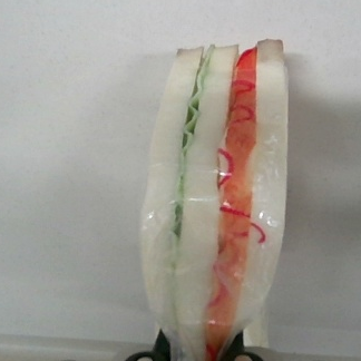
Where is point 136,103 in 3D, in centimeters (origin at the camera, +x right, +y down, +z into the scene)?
(-2.2, -4.0, 22.9)

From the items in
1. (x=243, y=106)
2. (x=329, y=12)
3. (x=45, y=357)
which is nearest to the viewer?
(x=243, y=106)

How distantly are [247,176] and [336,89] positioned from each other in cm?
10.1

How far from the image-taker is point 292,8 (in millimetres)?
200

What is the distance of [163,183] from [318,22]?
120mm

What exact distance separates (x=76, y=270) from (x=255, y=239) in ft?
0.55

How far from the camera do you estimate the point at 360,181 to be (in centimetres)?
22.0

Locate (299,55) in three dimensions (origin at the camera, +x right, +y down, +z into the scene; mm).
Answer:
(58, -61, 206)

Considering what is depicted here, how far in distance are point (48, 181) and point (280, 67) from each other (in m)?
0.15

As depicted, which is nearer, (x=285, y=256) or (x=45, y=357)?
(x=285, y=256)

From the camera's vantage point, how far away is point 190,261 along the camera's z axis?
12.9cm

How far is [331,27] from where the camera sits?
7.84 inches

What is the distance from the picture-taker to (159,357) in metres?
0.12

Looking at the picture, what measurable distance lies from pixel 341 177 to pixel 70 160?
147 mm

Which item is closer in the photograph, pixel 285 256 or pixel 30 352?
pixel 285 256

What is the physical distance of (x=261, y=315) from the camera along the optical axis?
0.432 ft

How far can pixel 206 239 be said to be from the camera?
13.0 centimetres

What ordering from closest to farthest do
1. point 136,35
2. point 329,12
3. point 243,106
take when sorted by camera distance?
1. point 243,106
2. point 329,12
3. point 136,35

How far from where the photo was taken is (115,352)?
0.28 metres

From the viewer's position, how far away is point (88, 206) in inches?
9.99

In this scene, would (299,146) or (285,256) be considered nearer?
(299,146)

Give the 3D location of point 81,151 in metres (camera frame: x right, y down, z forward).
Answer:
(-0.052, -0.016, 0.243)

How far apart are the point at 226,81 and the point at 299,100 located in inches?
2.61
